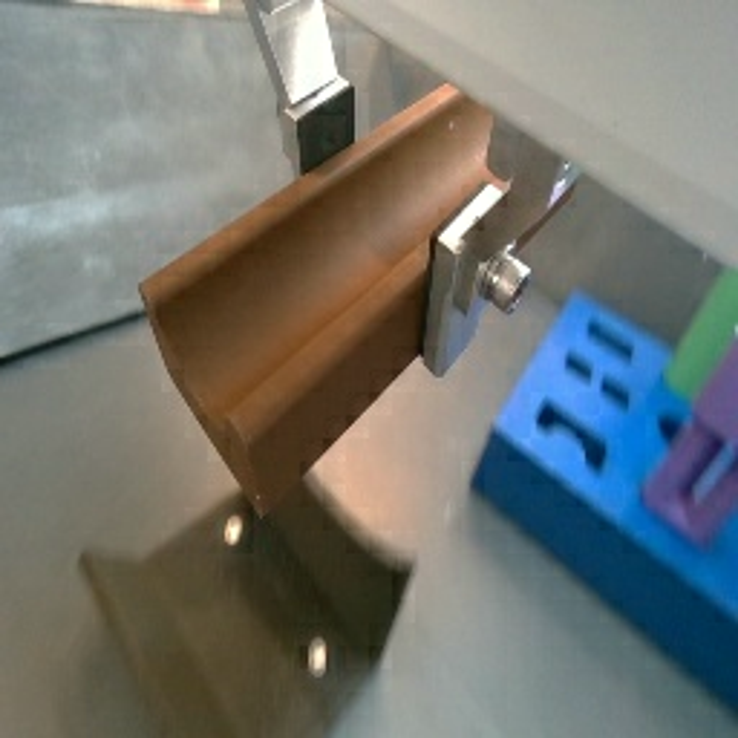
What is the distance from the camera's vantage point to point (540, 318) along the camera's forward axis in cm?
53.0

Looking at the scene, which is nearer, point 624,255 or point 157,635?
point 157,635

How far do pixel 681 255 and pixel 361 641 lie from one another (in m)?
0.454

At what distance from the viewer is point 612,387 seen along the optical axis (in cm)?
38.6

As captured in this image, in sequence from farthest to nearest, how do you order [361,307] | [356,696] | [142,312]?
1. [142,312]
2. [356,696]
3. [361,307]

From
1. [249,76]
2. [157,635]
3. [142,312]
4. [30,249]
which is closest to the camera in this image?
[157,635]

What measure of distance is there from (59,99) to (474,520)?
411mm

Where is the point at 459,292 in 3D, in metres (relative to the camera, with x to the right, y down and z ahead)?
(0.028, -0.016, 0.127)

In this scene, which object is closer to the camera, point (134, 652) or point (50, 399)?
point (134, 652)

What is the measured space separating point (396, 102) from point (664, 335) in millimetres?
408

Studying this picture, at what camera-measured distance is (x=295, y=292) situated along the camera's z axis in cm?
12.1

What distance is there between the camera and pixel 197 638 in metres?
0.232

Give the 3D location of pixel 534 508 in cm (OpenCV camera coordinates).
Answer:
(12.4, 7.5, 31.8)

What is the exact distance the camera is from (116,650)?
22.7 centimetres

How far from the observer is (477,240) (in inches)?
4.68

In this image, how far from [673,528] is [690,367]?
5.73 inches

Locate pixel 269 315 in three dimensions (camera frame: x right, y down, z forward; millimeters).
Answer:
(-24, -10, 116)

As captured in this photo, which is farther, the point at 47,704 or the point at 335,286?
the point at 47,704

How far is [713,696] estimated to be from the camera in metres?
0.280

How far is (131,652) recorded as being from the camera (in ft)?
0.635

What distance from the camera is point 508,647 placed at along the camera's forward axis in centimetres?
27.3

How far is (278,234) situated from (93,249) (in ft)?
1.008

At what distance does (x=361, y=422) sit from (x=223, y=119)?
27.7 centimetres
